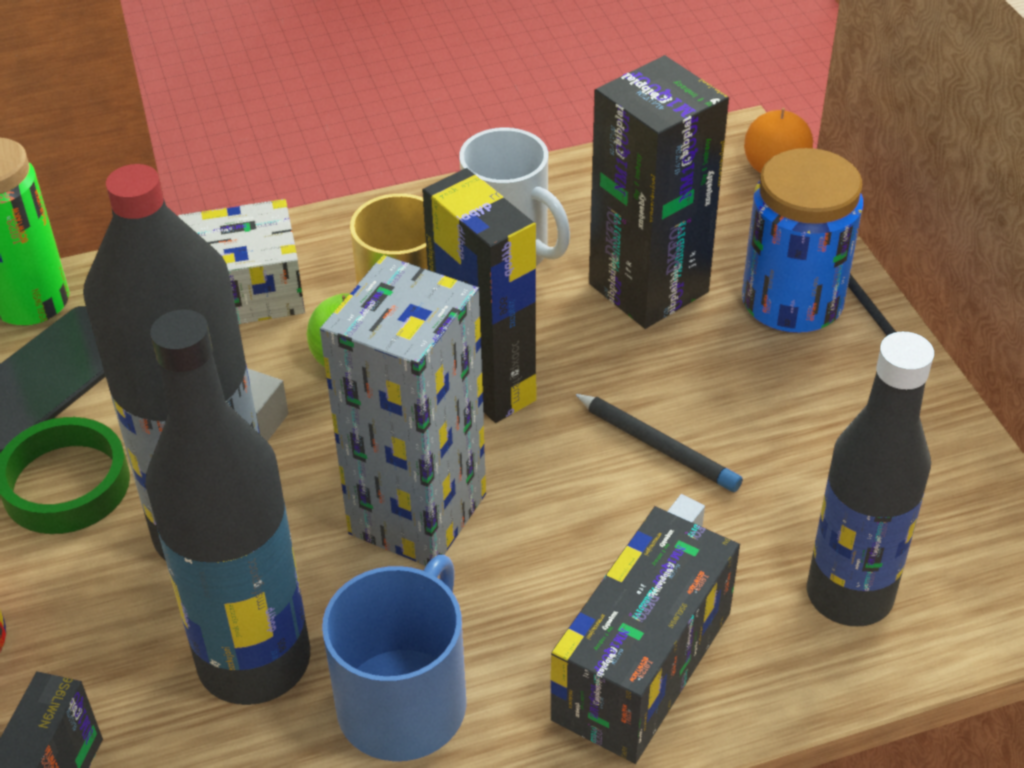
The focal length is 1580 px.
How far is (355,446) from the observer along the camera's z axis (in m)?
1.04

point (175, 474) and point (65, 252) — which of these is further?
point (65, 252)

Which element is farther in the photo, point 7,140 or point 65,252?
point 65,252

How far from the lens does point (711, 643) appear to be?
3.444ft

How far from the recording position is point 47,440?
3.836 feet

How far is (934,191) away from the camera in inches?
52.98

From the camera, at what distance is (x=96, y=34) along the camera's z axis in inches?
92.19

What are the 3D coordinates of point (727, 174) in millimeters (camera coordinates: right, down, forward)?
(191, -185, 1397)

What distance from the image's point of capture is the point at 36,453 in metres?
1.17

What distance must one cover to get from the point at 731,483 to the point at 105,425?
459mm

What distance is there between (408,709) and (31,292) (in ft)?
1.66

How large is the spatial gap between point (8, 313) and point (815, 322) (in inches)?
25.19

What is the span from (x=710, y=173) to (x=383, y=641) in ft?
1.42

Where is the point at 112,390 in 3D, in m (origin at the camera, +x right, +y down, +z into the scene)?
(-0.251, 0.004, 0.991)

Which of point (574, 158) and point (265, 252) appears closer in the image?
point (265, 252)

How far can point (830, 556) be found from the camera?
1024 mm

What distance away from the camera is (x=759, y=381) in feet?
4.00
